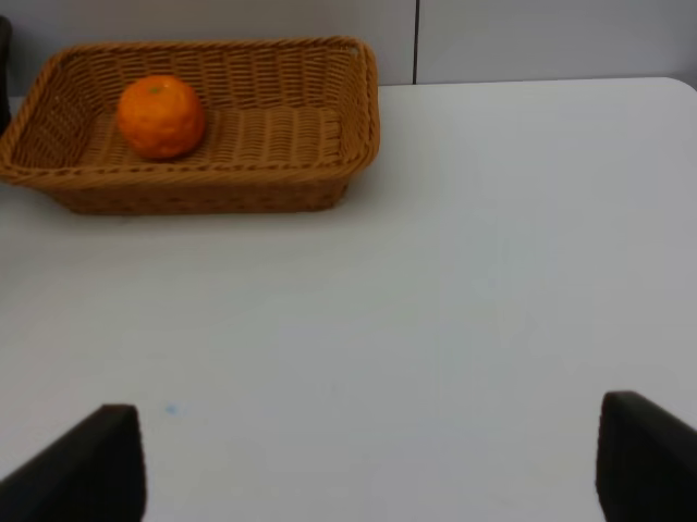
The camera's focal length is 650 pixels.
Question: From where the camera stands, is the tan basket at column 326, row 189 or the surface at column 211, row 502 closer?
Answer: The surface at column 211, row 502 is the nearer one.

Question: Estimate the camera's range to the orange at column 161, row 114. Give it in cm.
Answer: About 55.8 centimeters from the camera.

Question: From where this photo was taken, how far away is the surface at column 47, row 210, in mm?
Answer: 569 millimeters.

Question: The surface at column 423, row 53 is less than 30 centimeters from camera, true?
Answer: No.

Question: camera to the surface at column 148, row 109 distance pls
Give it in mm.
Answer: I'd say 556 millimeters.

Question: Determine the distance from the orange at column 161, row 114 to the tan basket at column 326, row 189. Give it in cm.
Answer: Roughly 16.1 centimeters.

